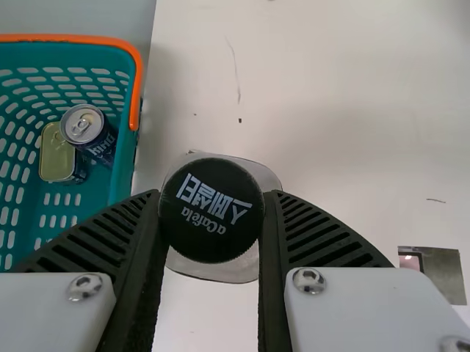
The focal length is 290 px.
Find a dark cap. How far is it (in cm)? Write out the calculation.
Pixel: (211, 213)
Edges: (158, 210), (264, 210)
Apparent size = 264 - 158 = 106 px
Real size ~ 3.9 cm
Distance = focal length * real size / apparent size = 290 * 3.9 / 106 = 10.7 cm
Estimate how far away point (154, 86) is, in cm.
38.5
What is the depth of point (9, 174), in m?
0.434
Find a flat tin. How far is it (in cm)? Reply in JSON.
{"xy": [56, 157], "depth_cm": 45.0}
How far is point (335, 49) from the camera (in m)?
0.404
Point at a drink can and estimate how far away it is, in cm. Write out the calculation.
Pixel: (103, 145)
Edges: (81, 149), (104, 115)
Apparent size = sqrt((104 - 81)**2 + (149 - 115)**2) = 41 px
Real size ~ 5.1 cm
Distance = focal length * real size / apparent size = 290 * 5.1 / 41 = 36.1 cm
